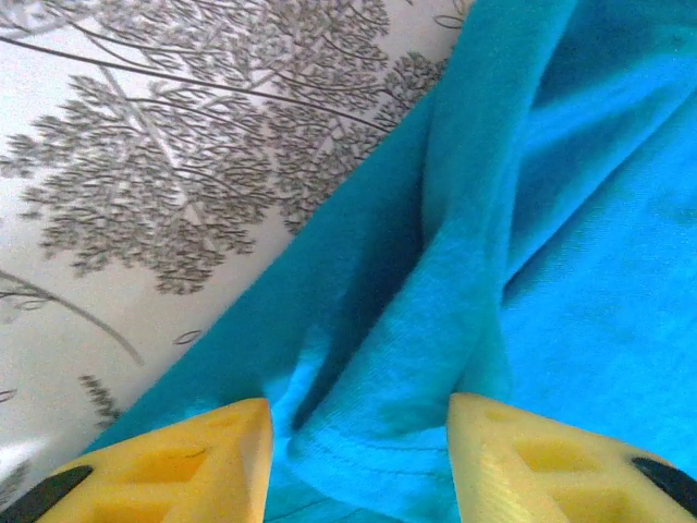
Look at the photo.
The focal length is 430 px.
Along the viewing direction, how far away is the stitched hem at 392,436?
approx. 3.7 in

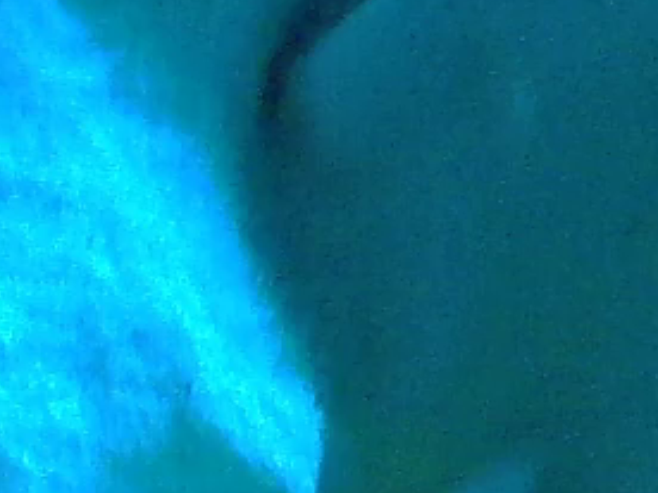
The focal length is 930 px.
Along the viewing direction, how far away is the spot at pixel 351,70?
approx. 3.6 in

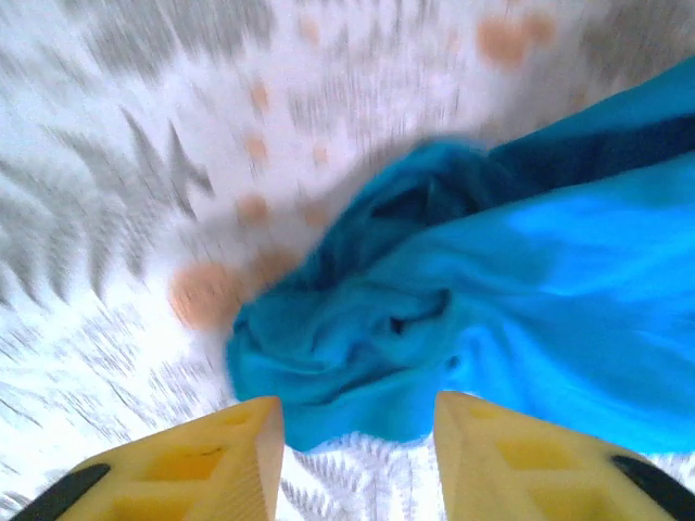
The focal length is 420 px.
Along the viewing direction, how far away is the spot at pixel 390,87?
approx. 11.8 in

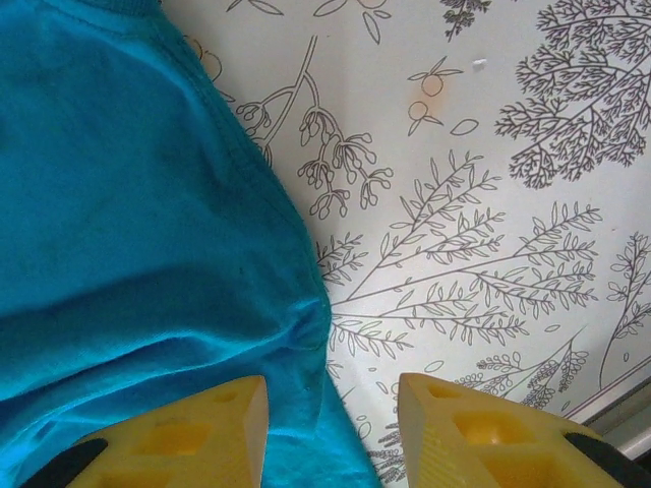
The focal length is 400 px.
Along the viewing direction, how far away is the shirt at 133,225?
approx. 5.3 in

